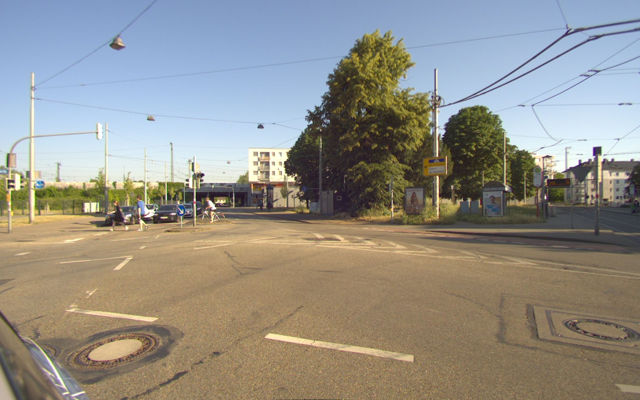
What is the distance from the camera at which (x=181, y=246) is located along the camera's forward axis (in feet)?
34.8

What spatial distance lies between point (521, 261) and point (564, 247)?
13.4 ft

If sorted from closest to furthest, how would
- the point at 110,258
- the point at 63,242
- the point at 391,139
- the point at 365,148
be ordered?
1. the point at 110,258
2. the point at 63,242
3. the point at 391,139
4. the point at 365,148

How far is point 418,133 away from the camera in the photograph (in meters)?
27.2

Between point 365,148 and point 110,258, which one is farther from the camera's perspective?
point 365,148

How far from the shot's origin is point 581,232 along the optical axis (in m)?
15.9

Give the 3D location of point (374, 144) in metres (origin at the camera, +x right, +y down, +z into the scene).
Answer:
(4.80, -4.26, 26.86)

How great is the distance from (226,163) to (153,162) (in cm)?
1598

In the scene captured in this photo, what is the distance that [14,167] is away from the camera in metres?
18.2

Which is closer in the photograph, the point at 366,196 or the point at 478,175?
the point at 366,196

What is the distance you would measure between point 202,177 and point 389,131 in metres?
14.7

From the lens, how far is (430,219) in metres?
24.6

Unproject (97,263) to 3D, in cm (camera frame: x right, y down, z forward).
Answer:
(-509, 147, 779)

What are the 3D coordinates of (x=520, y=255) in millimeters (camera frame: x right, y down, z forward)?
(5748, 1532, 9306)

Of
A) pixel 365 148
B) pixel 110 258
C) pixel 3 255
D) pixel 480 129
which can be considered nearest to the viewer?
pixel 110 258

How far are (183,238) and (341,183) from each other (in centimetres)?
3689

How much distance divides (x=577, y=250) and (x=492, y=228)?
341 inches

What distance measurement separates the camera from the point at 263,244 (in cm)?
1097

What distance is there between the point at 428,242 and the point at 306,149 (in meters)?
42.2

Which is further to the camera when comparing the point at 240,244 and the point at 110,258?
the point at 240,244

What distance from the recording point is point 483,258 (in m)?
8.81

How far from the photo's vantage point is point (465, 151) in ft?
129

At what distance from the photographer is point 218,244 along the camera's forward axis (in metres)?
11.1
